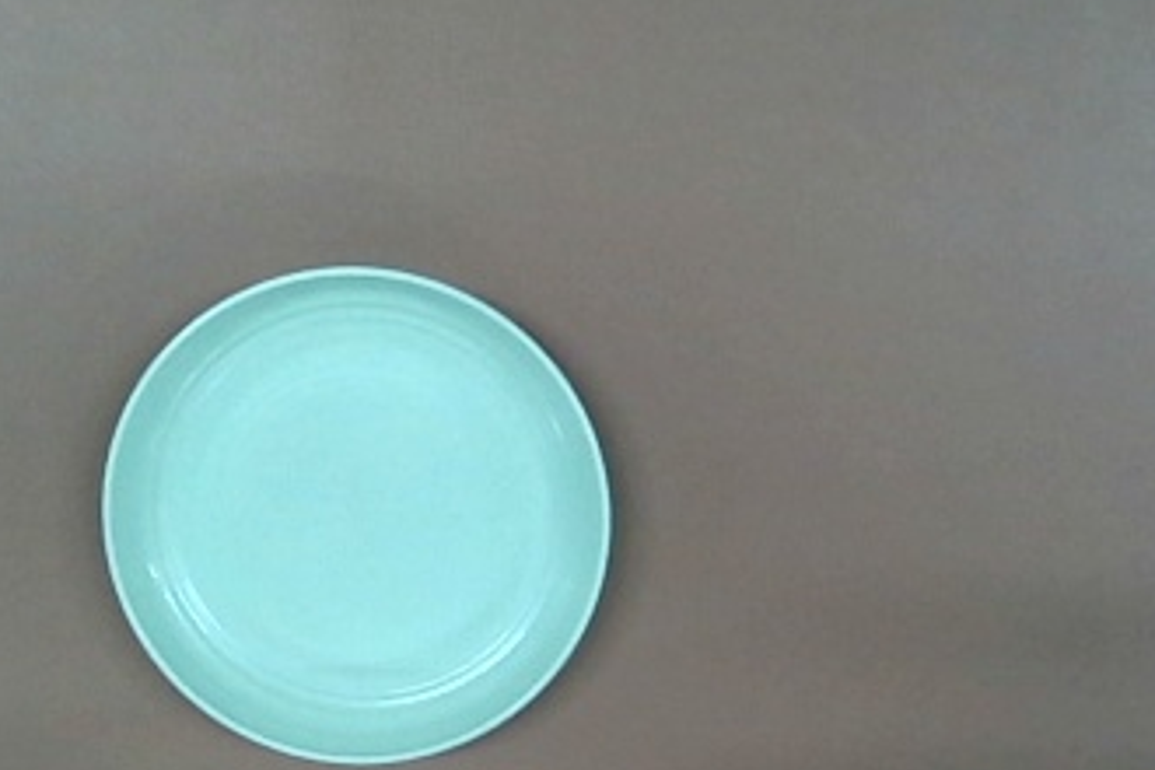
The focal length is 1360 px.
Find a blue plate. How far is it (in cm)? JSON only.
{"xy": [358, 502], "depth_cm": 55.2}
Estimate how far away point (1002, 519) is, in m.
0.561
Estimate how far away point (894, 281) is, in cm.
54.1
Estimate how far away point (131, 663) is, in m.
0.572
